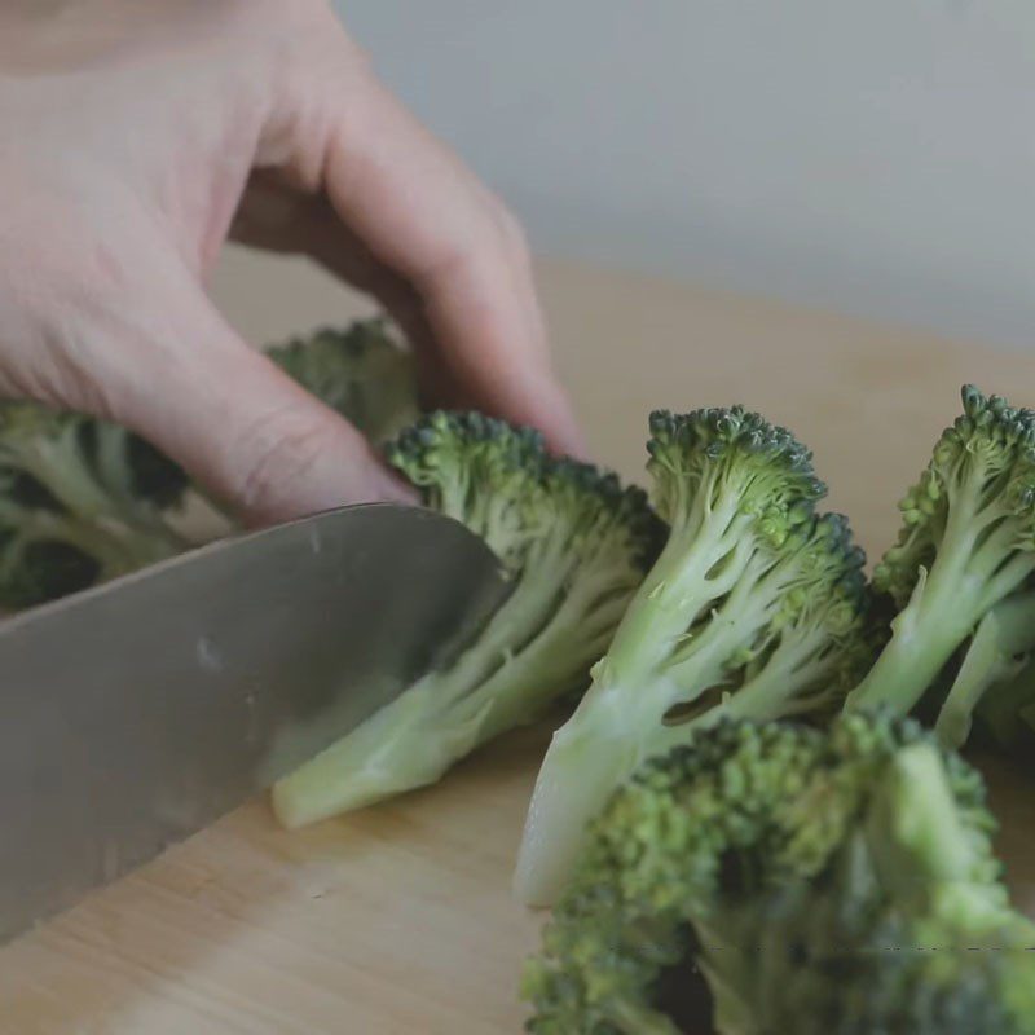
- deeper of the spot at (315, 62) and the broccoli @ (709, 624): spot at (315, 62)
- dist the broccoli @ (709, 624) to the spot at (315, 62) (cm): 15
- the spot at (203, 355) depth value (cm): 40
